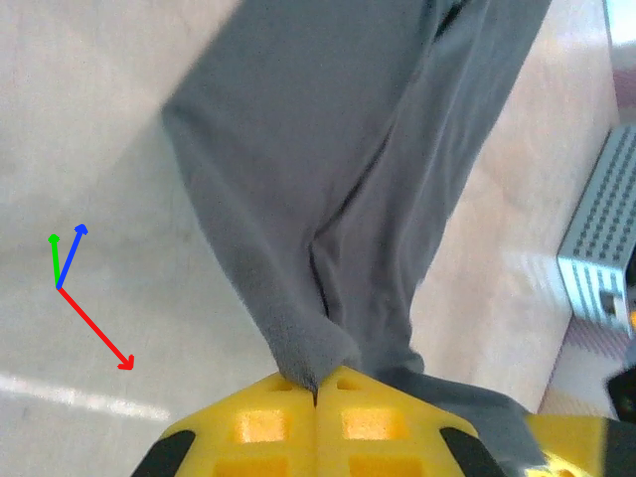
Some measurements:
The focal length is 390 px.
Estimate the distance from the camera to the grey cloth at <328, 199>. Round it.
25 cm or so.
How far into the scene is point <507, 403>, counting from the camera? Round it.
22 cm, roughly.
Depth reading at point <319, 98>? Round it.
Point <319, 98> sits about 23 cm away.
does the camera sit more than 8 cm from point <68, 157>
yes
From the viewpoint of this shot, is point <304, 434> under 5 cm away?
no
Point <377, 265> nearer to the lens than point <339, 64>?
no
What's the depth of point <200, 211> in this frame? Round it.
Maybe 18 cm.
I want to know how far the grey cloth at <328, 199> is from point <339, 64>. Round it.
About 8 cm, straight-line.
